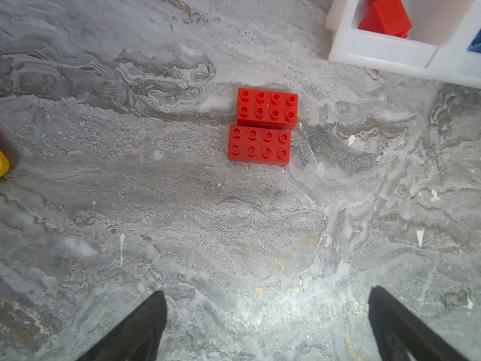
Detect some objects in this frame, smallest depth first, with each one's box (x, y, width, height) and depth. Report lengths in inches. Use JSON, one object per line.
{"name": "red toy brick", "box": [237, 88, 61, 43], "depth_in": 8.3}
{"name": "red toy brick", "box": [228, 125, 63, 41], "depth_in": 8.4}

